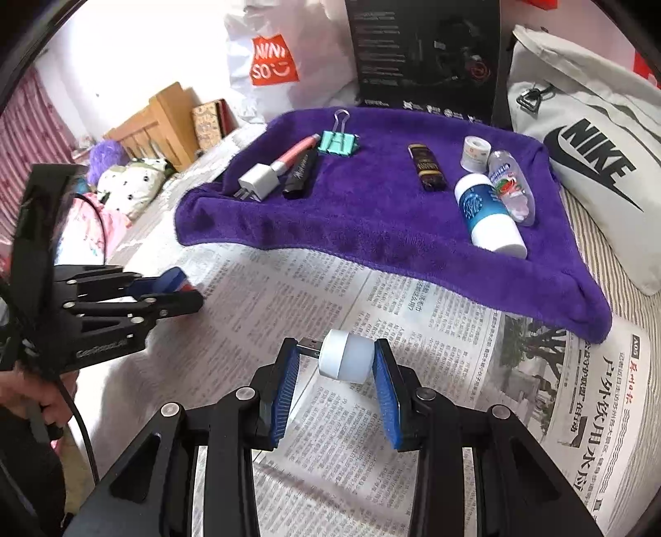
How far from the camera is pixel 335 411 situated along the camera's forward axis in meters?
0.13

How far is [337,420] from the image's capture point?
12.9 centimetres

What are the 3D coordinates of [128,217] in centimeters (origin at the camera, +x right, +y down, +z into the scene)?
(-83.8, -25.4, 74.7)

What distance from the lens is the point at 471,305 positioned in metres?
0.15

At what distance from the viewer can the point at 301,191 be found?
226 millimetres

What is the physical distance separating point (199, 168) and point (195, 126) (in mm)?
530

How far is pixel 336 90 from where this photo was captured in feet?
1.05

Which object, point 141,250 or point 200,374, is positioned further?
point 141,250

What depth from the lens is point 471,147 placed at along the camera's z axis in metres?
0.20

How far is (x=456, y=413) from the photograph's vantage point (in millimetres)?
65

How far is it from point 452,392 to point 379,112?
30.5 centimetres

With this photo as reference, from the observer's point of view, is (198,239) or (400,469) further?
(198,239)

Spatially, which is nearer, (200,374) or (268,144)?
(200,374)

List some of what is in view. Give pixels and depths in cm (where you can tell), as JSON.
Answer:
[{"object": "purple towel", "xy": [372, 223], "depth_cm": 15.5}, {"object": "black box", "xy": [426, 58]}, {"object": "grey Nike bag", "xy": [587, 157]}, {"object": "teal binder clip", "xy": [339, 143], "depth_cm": 25.9}, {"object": "newspaper", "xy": [413, 314], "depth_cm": 15.8}, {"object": "USB light", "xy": [345, 358], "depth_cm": 10.3}]

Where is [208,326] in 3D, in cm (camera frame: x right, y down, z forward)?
(-9.9, 3.5, 17.7)

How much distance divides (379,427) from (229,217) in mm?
197

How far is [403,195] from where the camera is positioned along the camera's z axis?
213 millimetres

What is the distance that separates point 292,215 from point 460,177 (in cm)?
17.2
